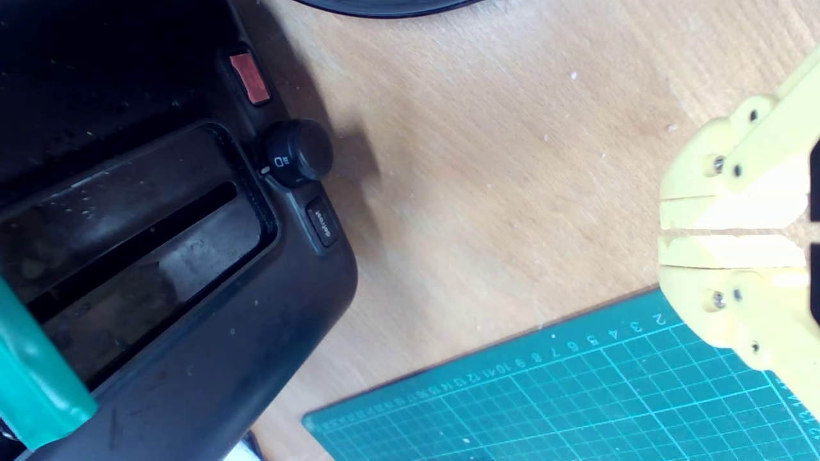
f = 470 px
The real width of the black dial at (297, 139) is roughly 3.8 centimetres.
